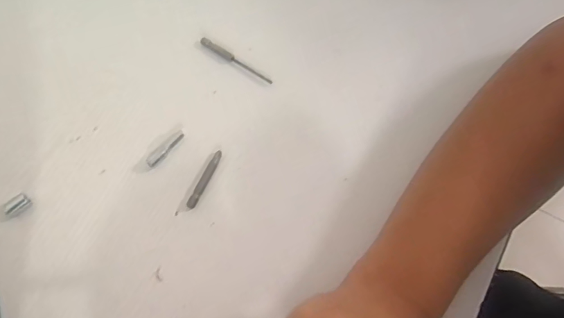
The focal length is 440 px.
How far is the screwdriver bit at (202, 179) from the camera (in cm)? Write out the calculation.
Edge pixels: (220, 151), (188, 208)
Physical size ~ 5.1 cm
Apparent size = sqrt((220 - 188)**2 + (208 - 151)**2) = 65 px
Distance from the camera = focal length * physical size / apparent size = 440 * 5.1 / 65 = 34.5 cm
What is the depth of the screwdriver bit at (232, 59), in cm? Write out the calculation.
Edge pixels: (201, 39), (271, 83)
Physical size ~ 7.1 cm
Apparent size = sqrt((271 - 201)**2 + (83 - 39)**2) = 83 px
Distance from the camera = focal length * physical size / apparent size = 440 * 7.1 / 83 = 37.6 cm
